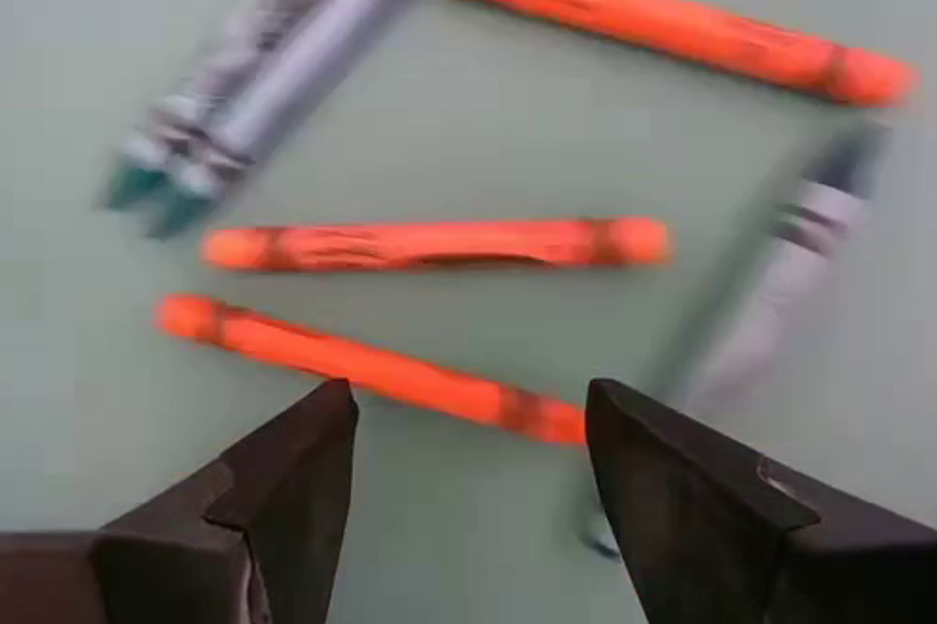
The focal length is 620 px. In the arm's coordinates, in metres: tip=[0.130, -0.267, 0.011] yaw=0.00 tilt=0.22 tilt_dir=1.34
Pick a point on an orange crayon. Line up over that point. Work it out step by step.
Orange crayon: at (562, 241)
Where the gripper would land: (461, 391)
Gap right in the picture ≈ 0.019 m
Gap up in the picture ≈ 0.030 m
Picture right, in the arm's axes = (cos(yaw), sin(yaw)) = (cos(0.00), sin(0.00)) = (1.000, 0.000)
Picture up, in the arm's axes = (-sin(yaw), cos(yaw)) = (0.000, 1.000)
Move = gap right * picture right + gap up * picture up = 0.019 * (1.000, 0.000) + 0.030 * (0.000, 1.000) = (0.019, 0.030) m
Target = tip + move = (0.130, -0.267) + (0.019, 0.030) = (0.149, -0.237) m
Distance to move = sqrt(0.019^2 + 0.030^2) = 0.036 m
Lined up already (within 0.02 m)? 0.036 >= 0.02, so no
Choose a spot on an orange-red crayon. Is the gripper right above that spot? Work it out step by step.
Orange-red crayon: at (659, 21)
Where the gripper would land: (461, 391)
Gap right in the picture ≈ 0.034 m
Gap up in the picture ≈ 0.069 m
Picture right, in the arm's axes = (cos(yaw), sin(yaw)) = (cos(0.00), sin(0.00)) = (1.000, 0.000)
Picture up, in the arm's axes = (-sin(yaw), cos(yaw)) = (0.000, 1.000)
Move = gap right * picture right + gap up * picture up = 0.034 * (1.000, 0.000) + 0.069 * (0.000, 1.000) = (0.034, 0.069) m
Target = tip + move = (0.130, -0.267) + (0.034, 0.069) = (0.164, -0.198) m
Distance to move = sqrt(0.034^2 + 0.069^2) = 0.077 m
Lined up (within 0.02 m)? 0.077 >= 0.02, so no
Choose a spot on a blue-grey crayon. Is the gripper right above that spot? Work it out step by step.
Blue-grey crayon: at (822, 213)
Where the gripper would land: (461, 391)
Gap right in the picture ≈ 0.070 m
Gap up in the picture ≈ 0.035 m
Picture right, in the arm's axes = (cos(yaw), sin(yaw)) = (cos(0.00), sin(0.00)) = (1.000, 0.000)
Picture up, in the arm's axes = (-sin(yaw), cos(yaw)) = (0.000, 1.000)
Move = gap right * picture right + gap up * picture up = 0.070 * (1.000, 0.000) + 0.035 * (0.000, 1.000) = (0.070, 0.035) m
Target = tip + move = (0.130, -0.267) + (0.070, 0.035) = (0.200, -0.232) m
Distance to move = sqrt(0.070^2 + 0.035^2) = 0.078 m
Lined up (within 0.02 m)? 0.078 >= 0.02, so no
